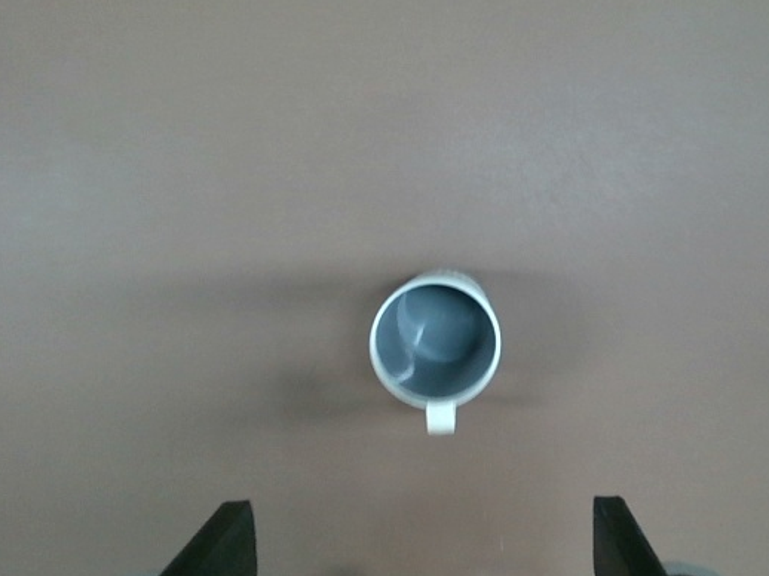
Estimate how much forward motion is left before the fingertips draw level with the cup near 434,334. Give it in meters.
About 0.292 meters.
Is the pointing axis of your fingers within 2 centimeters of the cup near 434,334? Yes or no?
Yes.
